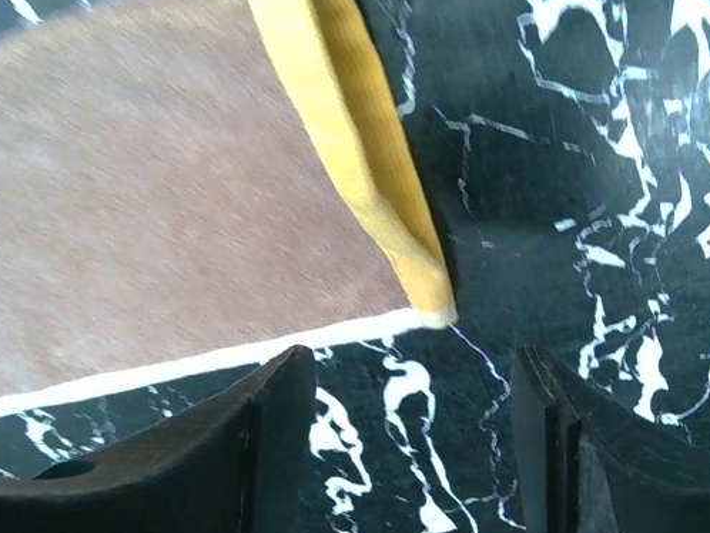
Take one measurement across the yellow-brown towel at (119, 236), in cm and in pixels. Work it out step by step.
Physical size ≈ 14.0 cm
Endpoints: (73, 14), (150, 384)
Apparent size = sqrt((150 - 73)^2 + (384 - 14)^2) = 378 px
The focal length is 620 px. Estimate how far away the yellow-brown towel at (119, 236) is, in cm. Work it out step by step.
Depth = focal length * physical size / apparent size = 620 * 14.0 / 378 = 23.0 cm
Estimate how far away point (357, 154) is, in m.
0.168
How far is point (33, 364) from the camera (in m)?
0.259
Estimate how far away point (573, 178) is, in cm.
18.6
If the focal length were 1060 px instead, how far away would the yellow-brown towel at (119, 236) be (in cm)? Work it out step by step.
Depth = focal length * physical size / apparent size = 1060 * 14.0 / 378 = 39.3 cm
